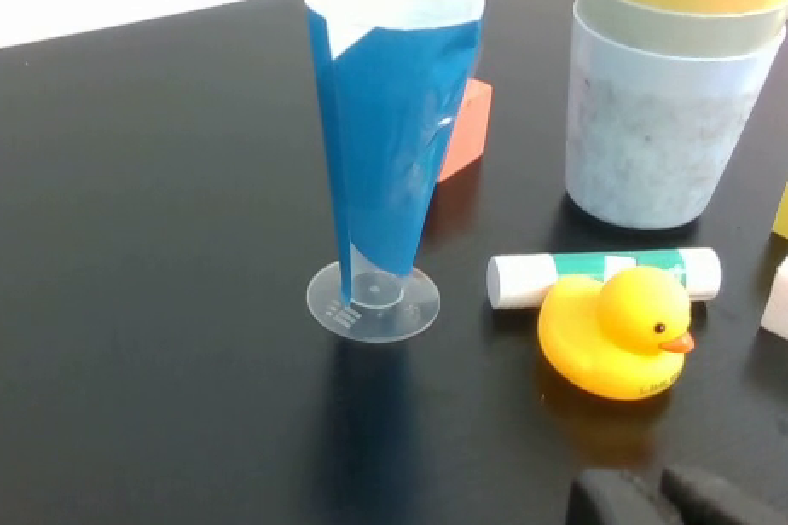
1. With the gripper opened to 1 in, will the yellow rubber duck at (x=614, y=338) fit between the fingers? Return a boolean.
false
